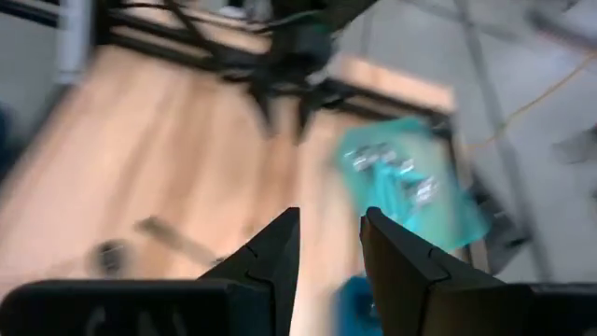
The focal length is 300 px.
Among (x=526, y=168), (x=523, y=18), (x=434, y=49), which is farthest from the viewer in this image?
(x=523, y=18)

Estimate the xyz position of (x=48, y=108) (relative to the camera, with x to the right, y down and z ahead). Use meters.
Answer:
(-0.392, -0.094, 0.464)

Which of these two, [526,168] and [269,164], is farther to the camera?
[526,168]

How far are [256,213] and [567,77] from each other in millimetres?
3740

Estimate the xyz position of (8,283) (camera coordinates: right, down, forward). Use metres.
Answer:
(-0.347, 0.135, 0.356)

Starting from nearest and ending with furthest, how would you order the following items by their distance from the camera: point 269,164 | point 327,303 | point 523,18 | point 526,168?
point 327,303, point 269,164, point 526,168, point 523,18

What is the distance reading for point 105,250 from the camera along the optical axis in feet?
1.309

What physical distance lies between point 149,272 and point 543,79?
3.527 m

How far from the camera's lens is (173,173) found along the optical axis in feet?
1.565

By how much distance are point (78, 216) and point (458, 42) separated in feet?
9.995

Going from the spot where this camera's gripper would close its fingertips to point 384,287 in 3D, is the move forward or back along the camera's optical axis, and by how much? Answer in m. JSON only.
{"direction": "back", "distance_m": 0.028}

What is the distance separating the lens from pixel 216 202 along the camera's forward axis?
0.477 metres

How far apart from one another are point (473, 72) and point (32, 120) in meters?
2.845

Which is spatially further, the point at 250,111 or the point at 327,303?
the point at 250,111

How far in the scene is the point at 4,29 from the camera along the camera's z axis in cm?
50.2

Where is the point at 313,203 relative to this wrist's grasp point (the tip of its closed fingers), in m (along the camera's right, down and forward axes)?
(0.011, 0.040, 0.418)

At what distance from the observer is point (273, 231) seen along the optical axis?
83mm

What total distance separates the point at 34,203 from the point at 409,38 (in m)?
2.643

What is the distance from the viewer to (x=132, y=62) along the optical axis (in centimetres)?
55.0

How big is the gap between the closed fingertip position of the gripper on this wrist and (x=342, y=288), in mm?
365

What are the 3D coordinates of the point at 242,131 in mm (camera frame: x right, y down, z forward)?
(-108, -70, 551)

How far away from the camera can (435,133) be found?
67.2 centimetres

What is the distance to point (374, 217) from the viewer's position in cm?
9.5

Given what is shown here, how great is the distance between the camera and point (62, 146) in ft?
1.456

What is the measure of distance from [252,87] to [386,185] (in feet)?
1.046

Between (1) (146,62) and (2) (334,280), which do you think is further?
(1) (146,62)

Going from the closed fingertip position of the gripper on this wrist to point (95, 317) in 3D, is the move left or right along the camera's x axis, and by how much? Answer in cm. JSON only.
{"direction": "left", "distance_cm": 3.5}
